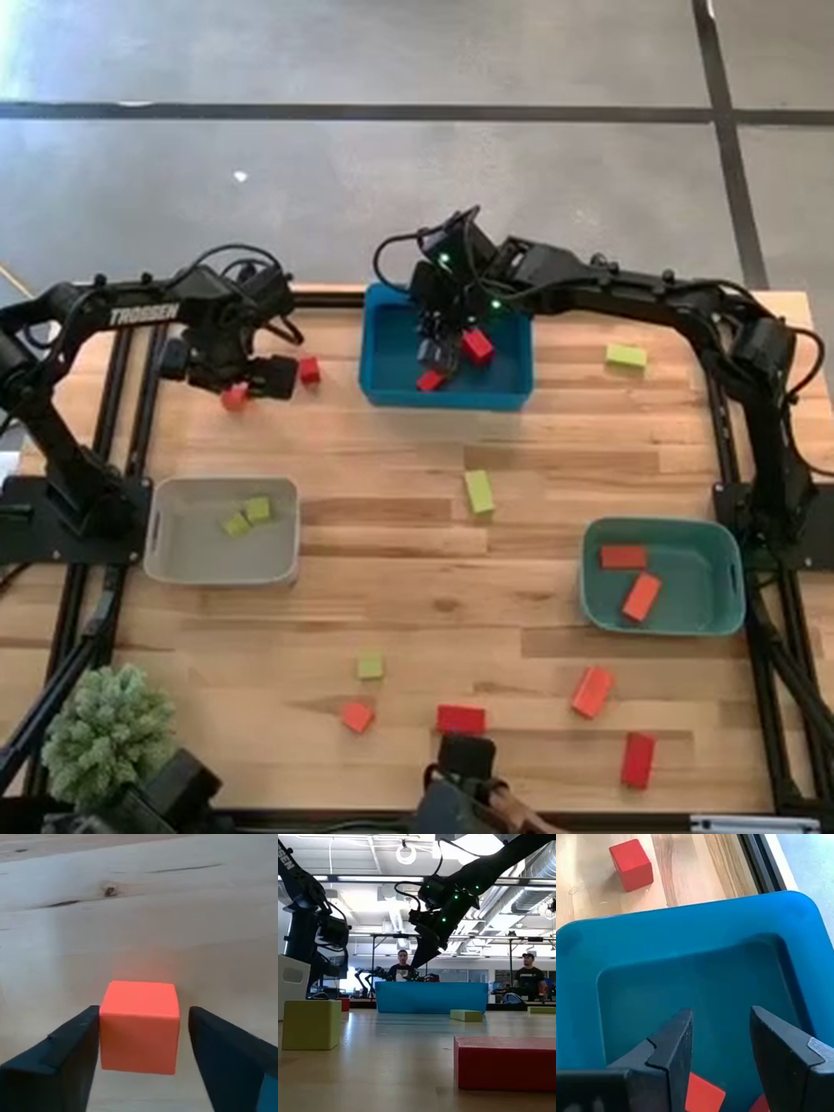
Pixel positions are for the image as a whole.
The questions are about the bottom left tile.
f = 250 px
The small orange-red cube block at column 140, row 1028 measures 1 in across.
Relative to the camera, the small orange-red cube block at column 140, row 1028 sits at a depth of 4 in.
